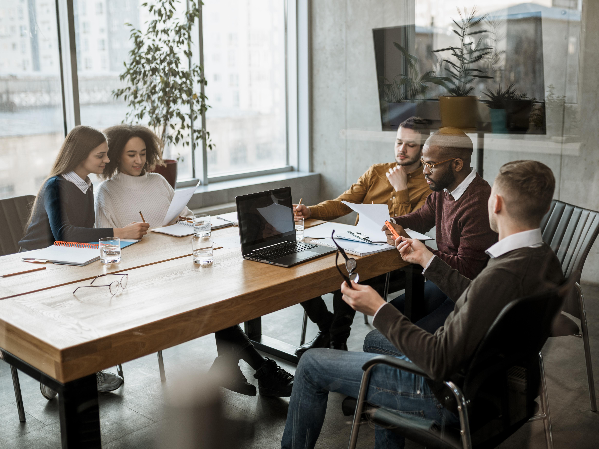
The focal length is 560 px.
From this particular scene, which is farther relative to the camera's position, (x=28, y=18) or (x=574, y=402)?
(x=28, y=18)

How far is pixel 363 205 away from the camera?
94.9 inches

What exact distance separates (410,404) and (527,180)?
2.28ft

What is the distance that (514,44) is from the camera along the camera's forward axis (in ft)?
7.70

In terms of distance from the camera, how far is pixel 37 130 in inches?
152

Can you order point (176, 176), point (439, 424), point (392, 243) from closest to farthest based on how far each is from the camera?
point (439, 424) < point (392, 243) < point (176, 176)

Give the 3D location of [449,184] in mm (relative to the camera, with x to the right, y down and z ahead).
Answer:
(641, -170, 2390)

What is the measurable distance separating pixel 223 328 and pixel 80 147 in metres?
1.50

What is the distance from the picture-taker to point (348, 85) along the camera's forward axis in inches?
129

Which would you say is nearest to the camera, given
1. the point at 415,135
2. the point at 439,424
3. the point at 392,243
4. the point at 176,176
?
the point at 439,424

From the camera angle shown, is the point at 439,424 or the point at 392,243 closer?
the point at 439,424

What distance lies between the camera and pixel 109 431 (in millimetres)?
2243

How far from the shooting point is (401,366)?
1431mm

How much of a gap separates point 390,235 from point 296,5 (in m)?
1.76

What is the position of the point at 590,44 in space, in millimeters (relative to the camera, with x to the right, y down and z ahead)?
(1105, -686, 2115)

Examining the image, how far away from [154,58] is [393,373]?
3.17 metres

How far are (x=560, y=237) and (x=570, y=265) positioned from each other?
12 centimetres

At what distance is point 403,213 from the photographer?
2.77 m

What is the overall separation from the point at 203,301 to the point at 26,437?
1.11m

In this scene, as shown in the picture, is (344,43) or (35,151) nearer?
(344,43)

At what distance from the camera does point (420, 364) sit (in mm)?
1430

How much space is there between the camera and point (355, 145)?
10.9 feet

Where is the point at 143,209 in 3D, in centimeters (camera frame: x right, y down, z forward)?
(-81, -8, 294)
